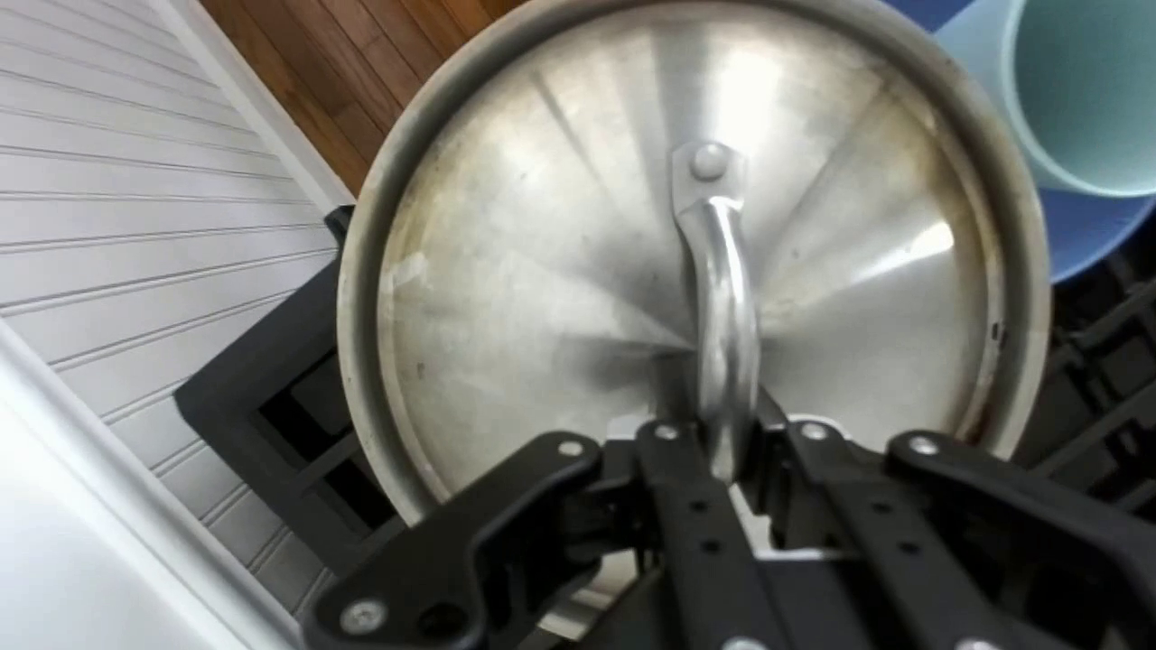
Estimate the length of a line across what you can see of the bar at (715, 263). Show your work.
Real span ≈ 8.2 cm
Endpoints: (705, 143), (734, 481)
Span in pixels = √((734 - 705)² + (481 - 143)²) = 339 px
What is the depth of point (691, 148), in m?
0.166
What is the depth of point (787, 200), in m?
0.169
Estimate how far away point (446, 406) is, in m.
0.192
